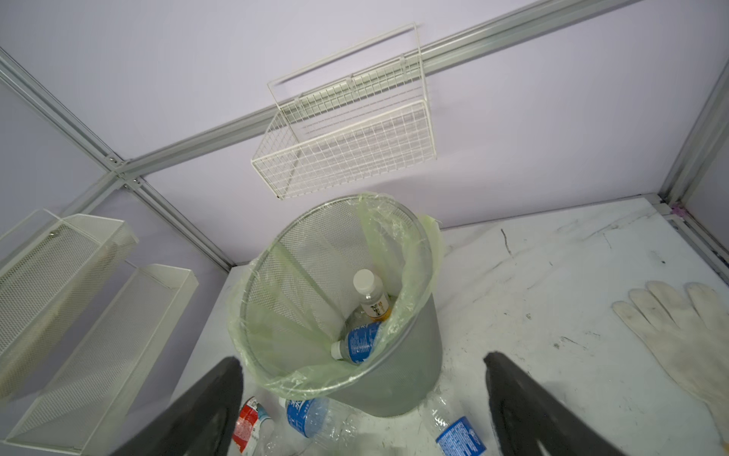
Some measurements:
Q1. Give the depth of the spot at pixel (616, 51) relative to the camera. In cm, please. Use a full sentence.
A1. The camera depth at the spot at pixel (616, 51) is 38.8 centimetres.

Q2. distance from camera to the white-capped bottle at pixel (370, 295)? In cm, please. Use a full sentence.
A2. The picture puts the white-capped bottle at pixel (370, 295) at a depth of 45.8 centimetres.

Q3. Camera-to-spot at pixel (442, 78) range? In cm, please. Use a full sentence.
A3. Relative to the camera, the spot at pixel (442, 78) sits at a depth of 44.1 centimetres.

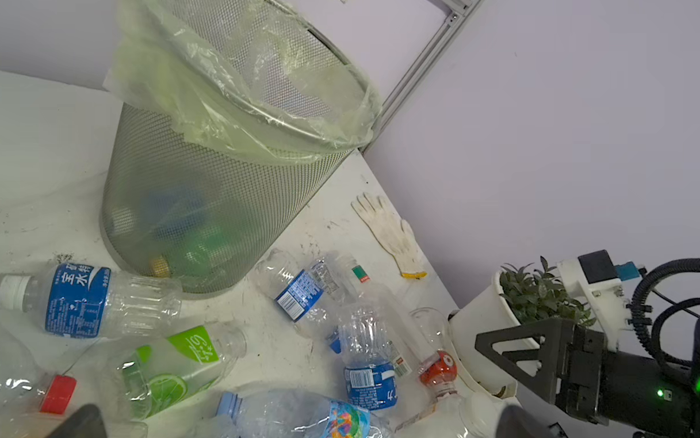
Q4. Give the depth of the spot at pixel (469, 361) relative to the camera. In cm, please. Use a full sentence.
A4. The camera depth at the spot at pixel (469, 361) is 71.6 centimetres.

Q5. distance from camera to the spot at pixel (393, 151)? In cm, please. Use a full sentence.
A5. The picture puts the spot at pixel (393, 151) at a depth of 105.0 centimetres.

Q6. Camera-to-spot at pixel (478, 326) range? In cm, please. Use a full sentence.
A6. Relative to the camera, the spot at pixel (478, 326) sits at a depth of 69.8 centimetres.

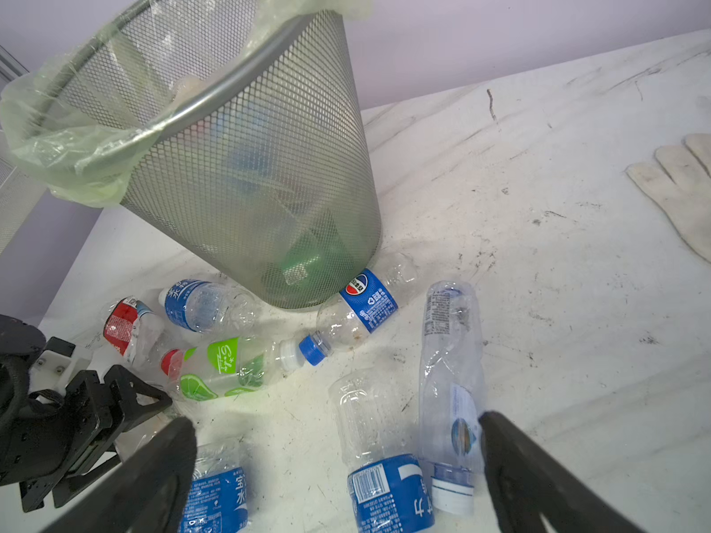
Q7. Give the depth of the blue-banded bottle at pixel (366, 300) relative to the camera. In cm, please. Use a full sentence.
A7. The camera depth at the blue-banded bottle at pixel (366, 300) is 32.2 centimetres.

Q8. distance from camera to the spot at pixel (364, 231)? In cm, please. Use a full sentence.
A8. The picture puts the spot at pixel (364, 231) at a depth of 34.1 centimetres.

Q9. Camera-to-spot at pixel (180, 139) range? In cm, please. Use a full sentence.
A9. Relative to the camera, the spot at pixel (180, 139) sits at a depth of 15.2 centimetres.

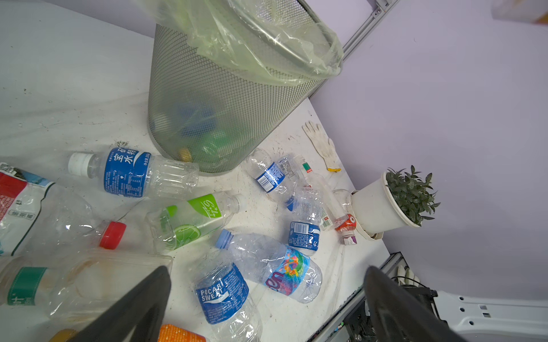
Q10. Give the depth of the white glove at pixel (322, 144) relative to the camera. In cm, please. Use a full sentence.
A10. The camera depth at the white glove at pixel (322, 144) is 72.9 centimetres.

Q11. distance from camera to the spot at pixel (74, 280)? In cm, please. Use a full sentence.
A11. The picture puts the spot at pixel (74, 280) at a depth of 19.8 centimetres.

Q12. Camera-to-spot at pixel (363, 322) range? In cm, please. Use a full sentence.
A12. Relative to the camera, the spot at pixel (363, 322) sits at a depth of 43.3 centimetres.

